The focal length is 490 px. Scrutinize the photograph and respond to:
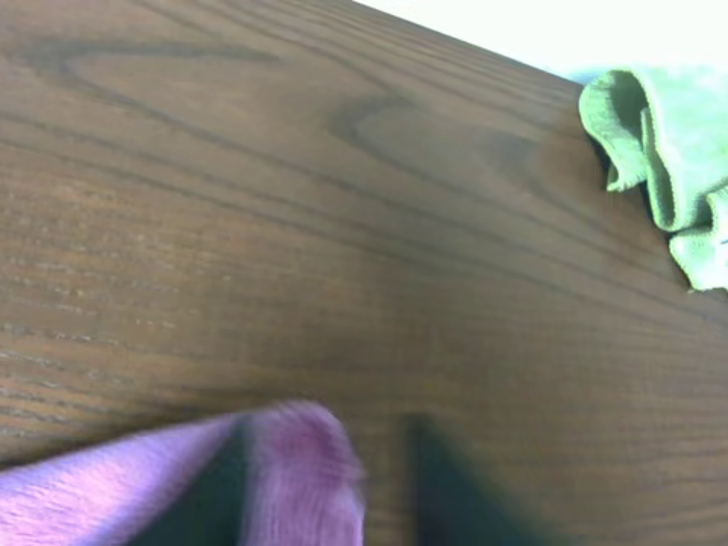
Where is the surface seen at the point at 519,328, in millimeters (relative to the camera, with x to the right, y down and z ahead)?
(70, 25, 230)

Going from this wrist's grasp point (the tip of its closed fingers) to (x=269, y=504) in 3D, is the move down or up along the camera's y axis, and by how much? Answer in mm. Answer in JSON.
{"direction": "down", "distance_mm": 37}

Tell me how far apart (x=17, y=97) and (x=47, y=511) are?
0.155m

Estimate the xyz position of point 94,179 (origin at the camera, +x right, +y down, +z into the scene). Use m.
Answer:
(-0.105, -0.036, 0.183)

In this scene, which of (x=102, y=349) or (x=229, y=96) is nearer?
(x=102, y=349)

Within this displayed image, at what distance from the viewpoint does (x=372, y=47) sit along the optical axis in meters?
0.270

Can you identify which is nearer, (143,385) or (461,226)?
(143,385)

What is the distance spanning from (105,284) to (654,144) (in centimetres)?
27.8

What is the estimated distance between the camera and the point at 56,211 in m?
0.173

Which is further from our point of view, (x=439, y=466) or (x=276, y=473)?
(x=276, y=473)

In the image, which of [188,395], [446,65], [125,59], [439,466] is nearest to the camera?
[439,466]

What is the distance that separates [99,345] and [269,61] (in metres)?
0.157

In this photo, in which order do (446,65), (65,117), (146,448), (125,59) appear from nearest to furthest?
(146,448)
(65,117)
(125,59)
(446,65)

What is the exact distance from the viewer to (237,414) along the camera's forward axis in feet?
0.555

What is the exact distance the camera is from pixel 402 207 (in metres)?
0.234

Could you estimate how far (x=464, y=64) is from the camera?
0.960ft

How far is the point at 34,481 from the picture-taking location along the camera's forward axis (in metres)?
0.132

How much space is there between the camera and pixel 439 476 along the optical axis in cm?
7.4

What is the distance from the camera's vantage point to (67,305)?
6.38 inches

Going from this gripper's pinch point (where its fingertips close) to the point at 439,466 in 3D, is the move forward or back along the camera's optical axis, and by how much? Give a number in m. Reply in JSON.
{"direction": "back", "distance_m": 0.019}

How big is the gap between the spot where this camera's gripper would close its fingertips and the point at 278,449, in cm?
6.7

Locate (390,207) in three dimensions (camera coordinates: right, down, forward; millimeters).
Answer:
(12, -31, 231)

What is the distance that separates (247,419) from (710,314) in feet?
0.843

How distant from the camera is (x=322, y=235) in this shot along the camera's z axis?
0.211 m

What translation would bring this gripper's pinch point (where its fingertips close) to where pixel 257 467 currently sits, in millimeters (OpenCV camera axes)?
(-25, 26, 55)

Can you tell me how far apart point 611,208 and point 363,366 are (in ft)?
0.602

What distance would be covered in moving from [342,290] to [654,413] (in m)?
0.160
